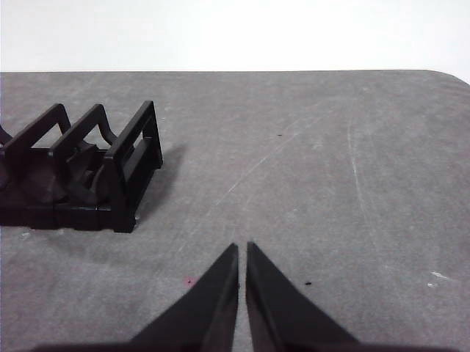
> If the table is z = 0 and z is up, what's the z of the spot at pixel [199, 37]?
6.6 centimetres.
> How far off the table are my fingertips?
11.4 centimetres.
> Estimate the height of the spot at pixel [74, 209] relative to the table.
2.1 centimetres.
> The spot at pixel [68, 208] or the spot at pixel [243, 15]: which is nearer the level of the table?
The spot at pixel [68, 208].
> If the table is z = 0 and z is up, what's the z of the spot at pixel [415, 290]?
0.0 centimetres.
